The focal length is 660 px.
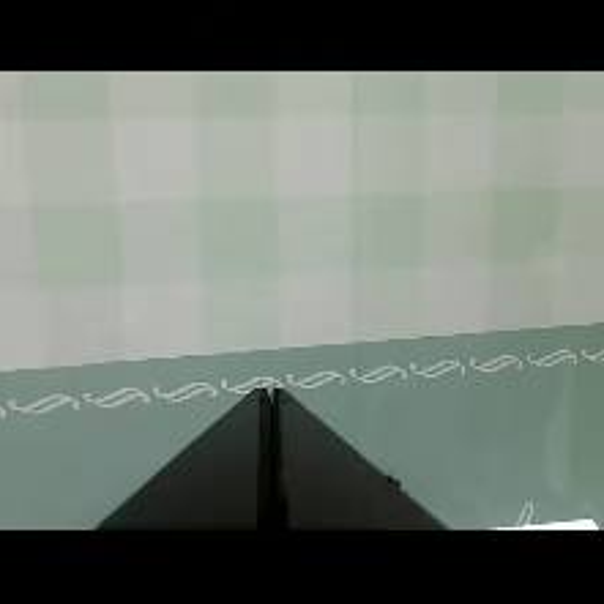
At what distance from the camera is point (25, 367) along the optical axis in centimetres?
31.6

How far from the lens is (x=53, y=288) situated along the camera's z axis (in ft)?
1.027

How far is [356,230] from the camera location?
0.343m

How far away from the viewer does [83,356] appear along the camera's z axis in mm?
322

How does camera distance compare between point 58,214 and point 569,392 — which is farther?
point 569,392

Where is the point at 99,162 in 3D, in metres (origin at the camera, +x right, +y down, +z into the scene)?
(-0.096, -0.066, 0.309)

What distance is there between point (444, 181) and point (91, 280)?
188 mm

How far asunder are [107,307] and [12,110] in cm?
10.0

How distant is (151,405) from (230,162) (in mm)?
129

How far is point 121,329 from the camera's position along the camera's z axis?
1.063ft

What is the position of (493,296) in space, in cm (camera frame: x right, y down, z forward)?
(10.6, -0.3, 36.7)

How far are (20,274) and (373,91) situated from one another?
0.640 ft

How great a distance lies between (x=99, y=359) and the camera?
32.4 cm

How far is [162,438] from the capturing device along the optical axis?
13.27 inches

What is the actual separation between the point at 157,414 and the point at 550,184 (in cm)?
24.4

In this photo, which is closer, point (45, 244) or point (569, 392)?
point (45, 244)

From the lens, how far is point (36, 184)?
0.304 metres

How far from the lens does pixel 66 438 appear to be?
32.6 cm

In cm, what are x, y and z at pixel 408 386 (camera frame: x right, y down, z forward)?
(5.9, 4.7, 36.5)

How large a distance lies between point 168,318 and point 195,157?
0.265ft
